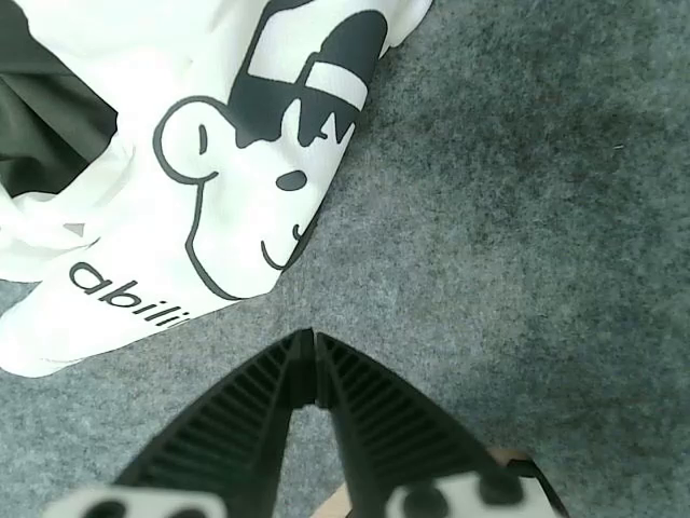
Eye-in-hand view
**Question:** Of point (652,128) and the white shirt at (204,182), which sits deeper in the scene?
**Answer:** point (652,128)

